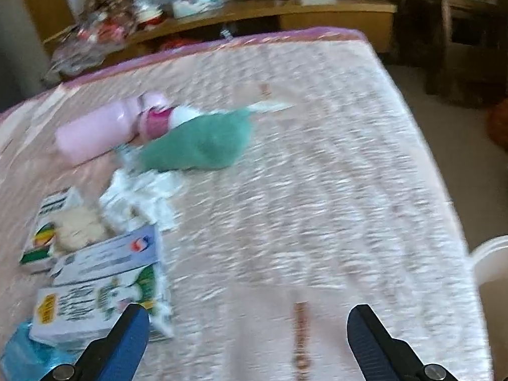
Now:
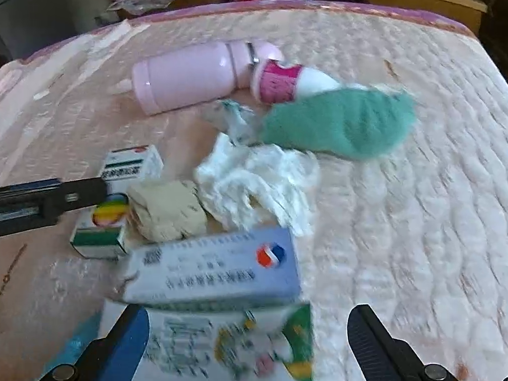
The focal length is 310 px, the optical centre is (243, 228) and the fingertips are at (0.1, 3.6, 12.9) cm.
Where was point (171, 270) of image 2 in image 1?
[80, 264]
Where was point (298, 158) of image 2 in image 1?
[170, 177]
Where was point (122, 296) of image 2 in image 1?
[51, 286]
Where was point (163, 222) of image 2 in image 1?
[74, 236]
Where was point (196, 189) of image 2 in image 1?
[98, 211]
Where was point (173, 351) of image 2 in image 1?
[73, 307]
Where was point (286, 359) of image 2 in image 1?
[136, 298]
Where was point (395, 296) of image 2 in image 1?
[238, 259]
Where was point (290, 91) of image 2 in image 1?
[166, 128]
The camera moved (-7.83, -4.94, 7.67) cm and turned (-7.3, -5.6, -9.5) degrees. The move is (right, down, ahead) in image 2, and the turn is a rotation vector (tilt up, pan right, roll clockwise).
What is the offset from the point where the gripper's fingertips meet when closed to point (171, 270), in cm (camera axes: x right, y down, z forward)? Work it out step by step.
Same point in image 1: (80, 264)
Lens distortion: large, but it has little effect on this depth
With the camera's turn undone = (80, 264) rotated by (7.3, 5.6, 9.5) degrees = (117, 200)
Shift in y = 200 − 270 = -70 px
Pixels from centre = 200 − 228 = -28 px
Depth = (focal length × move down − pixels from centre × move ahead) ÷ shift = (310 × (-4.94) − (-28) × 7.67) ÷ (-70) = (-1531.4 − (-214.76)) ÷ (-70) = -1316.64 ÷ (-70) = 18.8 cm
Right of the camera = (x − centre x) × depth ÷ focal length = (171 − 243) × 18.8 ÷ 310 = -4.4 cm
Down from the camera = (y − centre y) × depth ÷ focal length = (270 − 228) × 18.8 ÷ 310 = 2.5 cm
From the fingertips = (right, down, depth) − fingertips = (-4.4, 2.5, 18.8) − (0.1, 3.6, 12.9) = (-4.5, -1.1, 5.9) cm
If I closed now, would that point be between the fingertips? no
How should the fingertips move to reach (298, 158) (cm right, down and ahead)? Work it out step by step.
Same point in image 1: (170, 177)
Lens distortion: small
With the camera's turn undone = (170, 177) rotated by (7.3, 5.6, 9.5) degrees = (212, 128)
Shift in x = 212 − 298 = -86 px
Pixels from centre = 212 − 243 = -31 px
Depth = (focal length × move right − pixels from centre × move ahead) ÷ shift = (310 × (-7.83) − (-31) × 7.67) ÷ (-86) = (-2427.3 − (-237.77)) ÷ (-86) = -2189.53 ÷ (-86) = 25.5 cm
Right of the camera ≈ 4.6 cm
Down from the camera ≈ -5.9 cm
From the fingertips = (right, down, depth) − fingertips = (4.6, -5.9, 25.5) − (0.1, 3.6, 12.9) = (4.5, -9.5, 12.6) cm
If I closed now, would that point be between the fingertips? no
